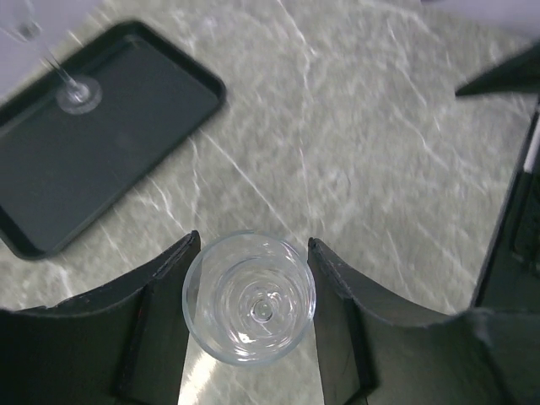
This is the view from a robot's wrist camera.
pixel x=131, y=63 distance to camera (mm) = 513
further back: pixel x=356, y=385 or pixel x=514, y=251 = pixel x=514, y=251
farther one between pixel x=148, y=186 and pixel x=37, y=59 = pixel x=37, y=59
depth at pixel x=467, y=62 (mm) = 499
